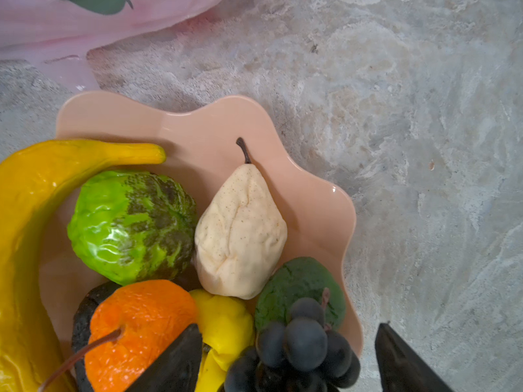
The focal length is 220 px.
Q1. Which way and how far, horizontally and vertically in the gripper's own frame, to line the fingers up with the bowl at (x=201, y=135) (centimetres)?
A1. 6.2 left, 6.0 up

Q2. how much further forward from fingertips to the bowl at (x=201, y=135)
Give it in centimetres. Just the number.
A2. 11.1

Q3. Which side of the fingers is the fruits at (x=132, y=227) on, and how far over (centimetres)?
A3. 8.7 left

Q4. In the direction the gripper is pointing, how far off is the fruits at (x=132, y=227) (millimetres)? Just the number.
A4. 49

